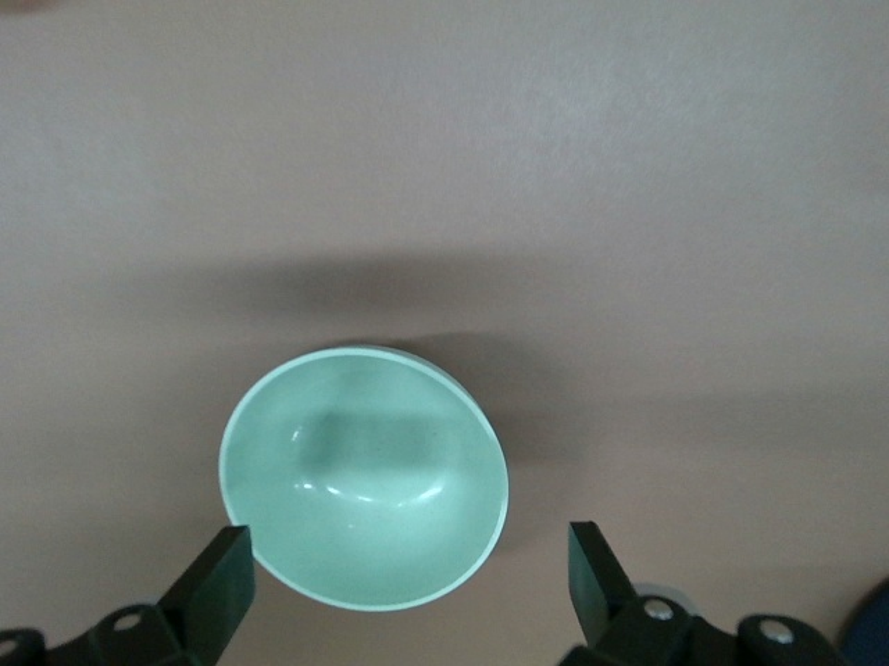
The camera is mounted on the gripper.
| lateral correction for the green bowl at (363,465) | Left by 1.4 inches |
| axial distance tip to the green bowl at (363,465) | 5.4 inches |
